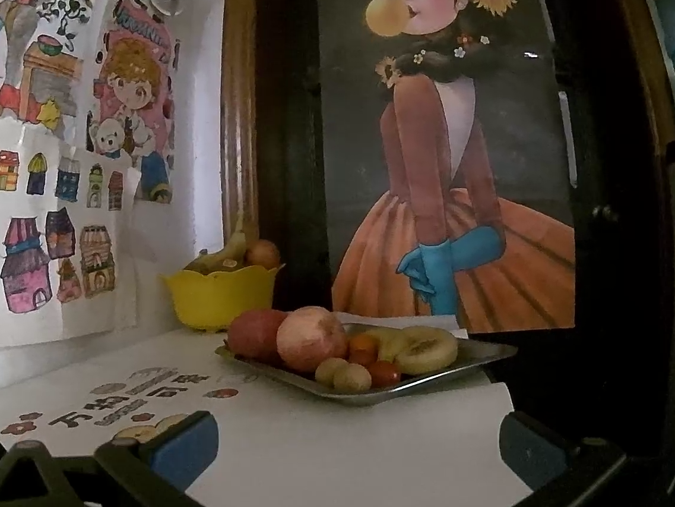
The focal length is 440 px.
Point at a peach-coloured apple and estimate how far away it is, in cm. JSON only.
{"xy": [310, 337], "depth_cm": 39.3}
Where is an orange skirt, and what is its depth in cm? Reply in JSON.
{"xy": [527, 289], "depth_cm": 101.0}
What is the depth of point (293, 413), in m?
0.313
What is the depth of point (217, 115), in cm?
83.6
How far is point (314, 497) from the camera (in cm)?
19.6
